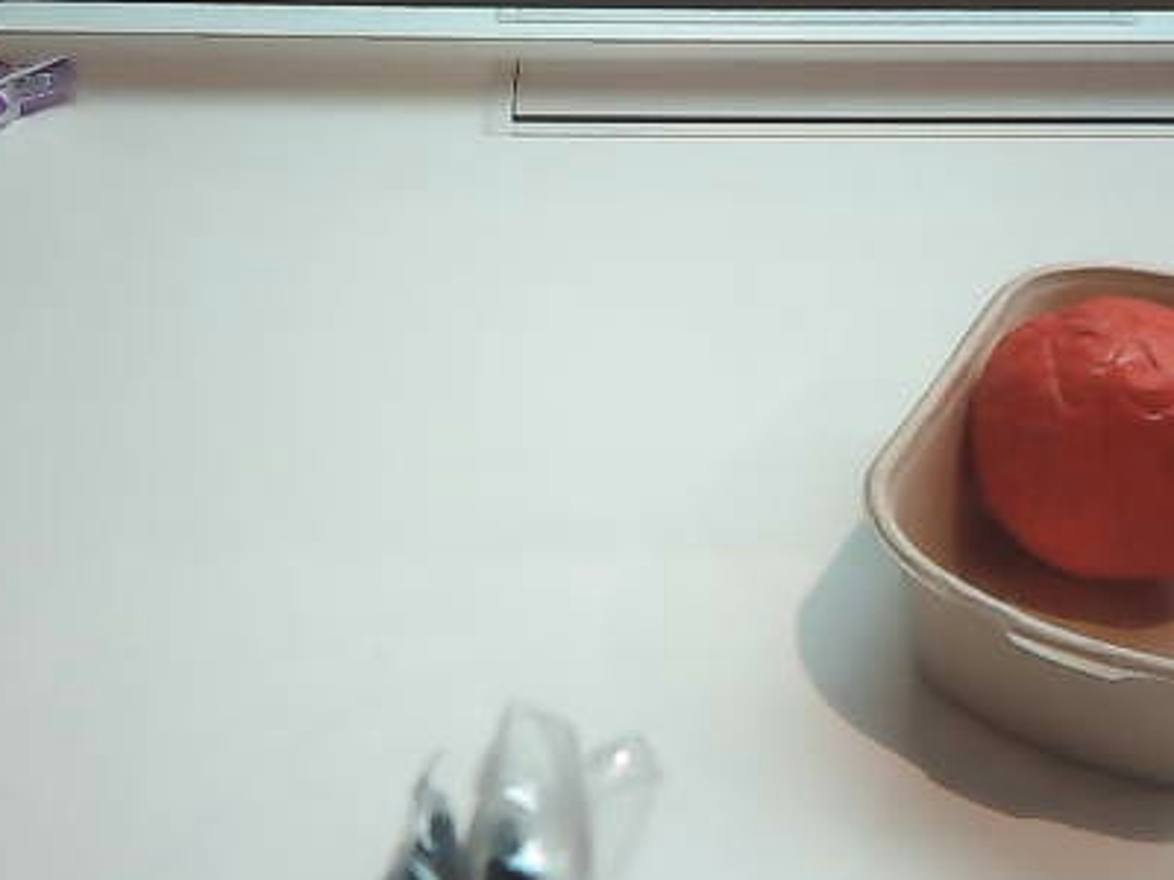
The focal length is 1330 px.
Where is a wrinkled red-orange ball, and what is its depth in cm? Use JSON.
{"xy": [1119, 438], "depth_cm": 32.4}
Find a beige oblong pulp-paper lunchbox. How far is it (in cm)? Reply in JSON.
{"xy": [1157, 684], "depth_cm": 26.8}
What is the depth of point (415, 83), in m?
0.726
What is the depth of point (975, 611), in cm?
28.2
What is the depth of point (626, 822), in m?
0.293
